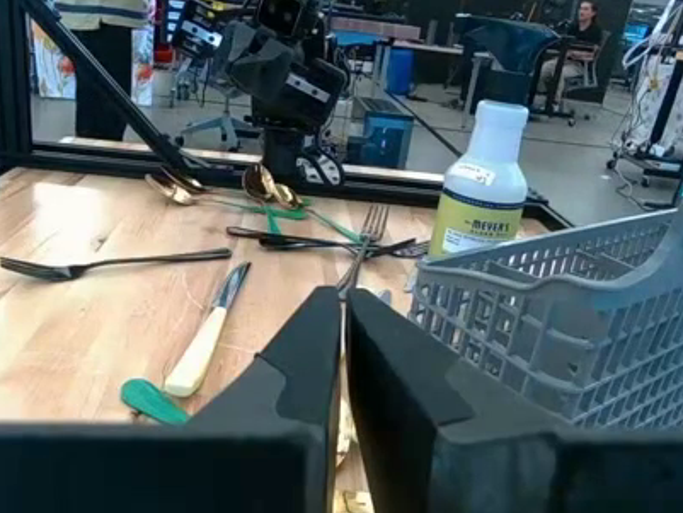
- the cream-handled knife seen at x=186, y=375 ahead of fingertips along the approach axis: 20.1 cm
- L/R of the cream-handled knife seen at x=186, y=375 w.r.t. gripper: left
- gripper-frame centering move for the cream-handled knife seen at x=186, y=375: left by 8.0 cm, down by 16.5 cm
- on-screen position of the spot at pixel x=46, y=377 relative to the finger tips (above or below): below
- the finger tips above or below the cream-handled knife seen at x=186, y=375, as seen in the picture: above
